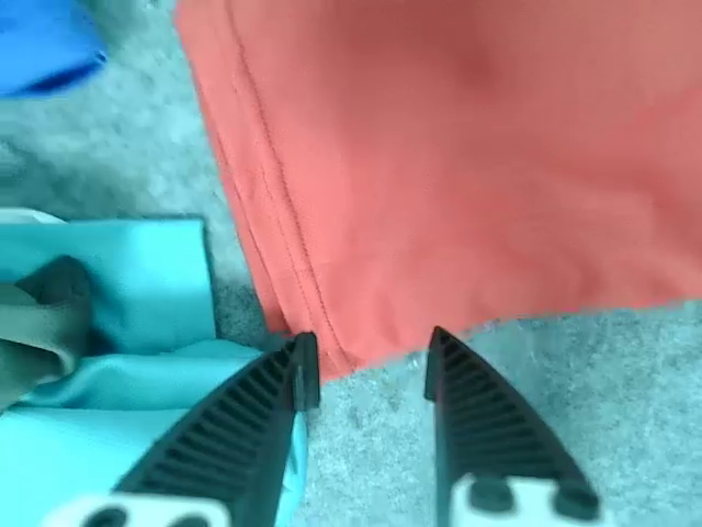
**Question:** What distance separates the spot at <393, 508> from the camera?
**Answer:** Close to 10 inches.

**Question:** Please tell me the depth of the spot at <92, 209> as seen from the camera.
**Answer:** Somewhere near 8 inches.

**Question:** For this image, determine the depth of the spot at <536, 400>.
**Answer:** The camera is 9 inches from the spot at <536, 400>.

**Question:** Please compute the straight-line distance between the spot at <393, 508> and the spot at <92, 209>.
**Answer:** 8 inches

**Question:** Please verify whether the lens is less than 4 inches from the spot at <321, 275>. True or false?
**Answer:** False

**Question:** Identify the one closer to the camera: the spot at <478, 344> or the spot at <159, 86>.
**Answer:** The closer one is the spot at <159, 86>.

